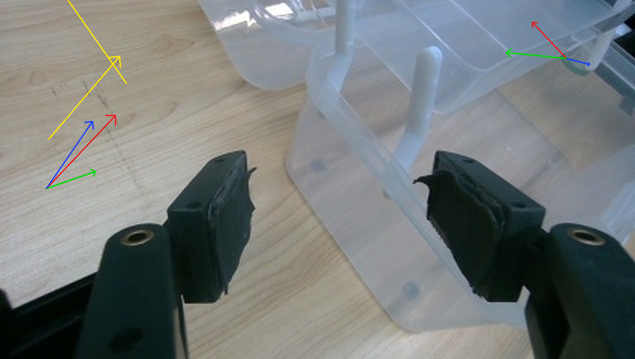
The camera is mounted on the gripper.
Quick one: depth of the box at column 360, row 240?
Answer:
Around 21.5cm.
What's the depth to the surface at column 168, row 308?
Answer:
Around 5.4cm.
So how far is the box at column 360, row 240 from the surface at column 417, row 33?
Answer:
Around 12.8cm.
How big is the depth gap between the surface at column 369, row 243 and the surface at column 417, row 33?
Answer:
Around 6.7cm.
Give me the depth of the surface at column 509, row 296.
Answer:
Around 8.0cm.
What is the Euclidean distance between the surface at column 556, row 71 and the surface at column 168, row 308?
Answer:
Around 58.8cm.
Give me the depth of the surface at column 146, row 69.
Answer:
Around 27.3cm.
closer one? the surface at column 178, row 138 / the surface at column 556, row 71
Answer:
The surface at column 178, row 138.
